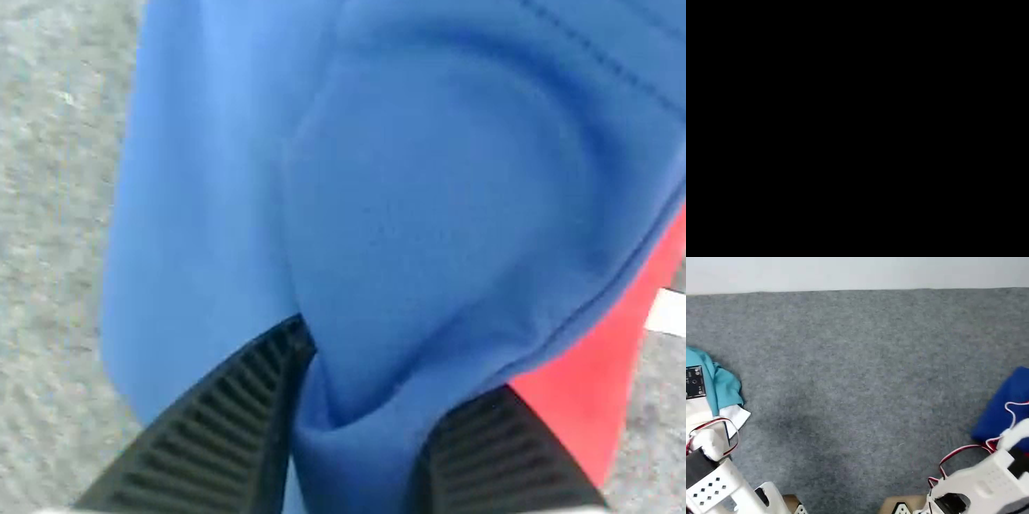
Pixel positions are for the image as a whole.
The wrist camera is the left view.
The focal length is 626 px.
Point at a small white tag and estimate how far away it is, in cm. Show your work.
Position in the image: (671, 311)
Edge pixels: (668, 333), (679, 292)
Span in pixels = √((679 - 668)² + (333 - 292)²) = 42 px
Actual span ≈ 1.6 cm
Depth = focal length × actual span / span in pixels = 626 × 1.6 / 42 = 23.8 cm
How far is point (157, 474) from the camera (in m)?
0.08
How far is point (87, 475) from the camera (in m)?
0.22
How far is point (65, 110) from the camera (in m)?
0.19
